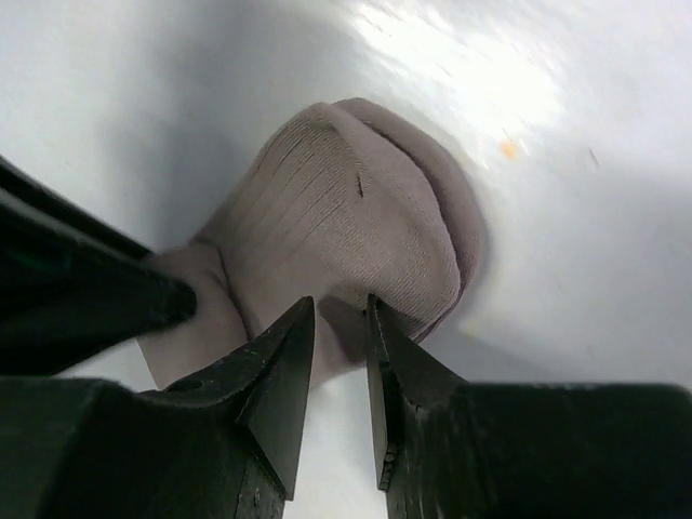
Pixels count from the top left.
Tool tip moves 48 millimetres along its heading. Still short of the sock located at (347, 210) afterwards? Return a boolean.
False
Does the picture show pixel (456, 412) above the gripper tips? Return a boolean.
False
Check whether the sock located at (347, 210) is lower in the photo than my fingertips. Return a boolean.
False
